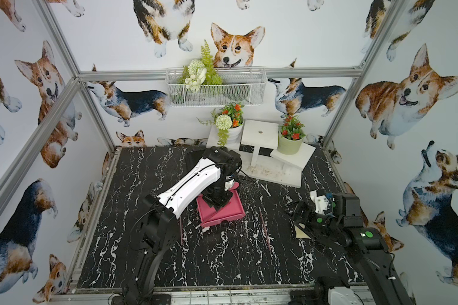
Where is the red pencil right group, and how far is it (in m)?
(265, 233), 0.917 m
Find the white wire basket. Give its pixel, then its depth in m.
(242, 83), 0.955 m
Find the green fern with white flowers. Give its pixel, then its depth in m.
(198, 72), 0.802 m
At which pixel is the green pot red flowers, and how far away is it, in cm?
(291, 134), 90.7 cm
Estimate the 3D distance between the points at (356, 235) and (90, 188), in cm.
105.0
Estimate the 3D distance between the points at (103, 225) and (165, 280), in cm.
36.0
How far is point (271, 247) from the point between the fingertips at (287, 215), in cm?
19.4
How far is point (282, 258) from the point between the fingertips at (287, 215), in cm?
20.7
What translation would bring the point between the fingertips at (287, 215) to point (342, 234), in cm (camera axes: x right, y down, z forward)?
6.2, -0.2, -21.3
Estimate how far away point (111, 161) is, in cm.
123.2
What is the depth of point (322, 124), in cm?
116.2
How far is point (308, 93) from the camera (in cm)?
105.4
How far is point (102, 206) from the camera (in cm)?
101.1
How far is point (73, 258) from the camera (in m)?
0.906
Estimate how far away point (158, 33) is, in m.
0.843
